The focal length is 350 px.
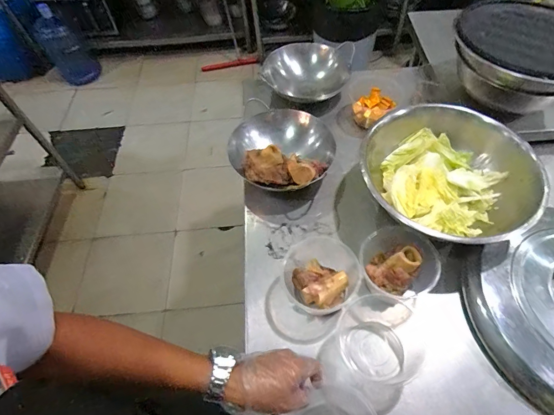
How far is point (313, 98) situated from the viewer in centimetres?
100.1

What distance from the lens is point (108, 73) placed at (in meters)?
2.503

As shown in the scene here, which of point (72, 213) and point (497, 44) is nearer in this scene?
point (497, 44)

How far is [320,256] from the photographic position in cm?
73.6

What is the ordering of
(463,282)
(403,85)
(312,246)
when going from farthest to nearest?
1. (403,85)
2. (312,246)
3. (463,282)

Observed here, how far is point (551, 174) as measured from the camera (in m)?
0.812

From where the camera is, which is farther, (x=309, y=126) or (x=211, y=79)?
(x=211, y=79)

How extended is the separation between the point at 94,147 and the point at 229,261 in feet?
3.932

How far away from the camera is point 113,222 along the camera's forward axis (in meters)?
1.860

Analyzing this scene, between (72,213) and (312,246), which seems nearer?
(312,246)

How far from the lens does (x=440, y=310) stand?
0.650 metres

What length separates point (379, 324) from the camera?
2.123 ft

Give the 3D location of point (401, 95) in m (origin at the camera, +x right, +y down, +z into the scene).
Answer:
(0.353, -0.315, 0.950)

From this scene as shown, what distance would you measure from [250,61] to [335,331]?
7.497 feet

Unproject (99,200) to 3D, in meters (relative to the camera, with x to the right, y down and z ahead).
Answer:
(-0.951, -0.039, 1.953)

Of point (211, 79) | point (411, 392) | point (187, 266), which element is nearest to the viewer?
point (411, 392)

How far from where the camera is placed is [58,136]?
87.41 inches

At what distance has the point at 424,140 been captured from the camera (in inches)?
31.84

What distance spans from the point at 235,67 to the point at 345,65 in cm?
172.1

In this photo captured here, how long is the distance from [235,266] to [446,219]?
3.690 ft

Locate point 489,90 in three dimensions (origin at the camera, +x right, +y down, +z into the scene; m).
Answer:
(0.534, -0.296, 0.828)

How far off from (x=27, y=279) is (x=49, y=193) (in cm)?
177.8

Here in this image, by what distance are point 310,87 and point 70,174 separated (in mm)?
1590
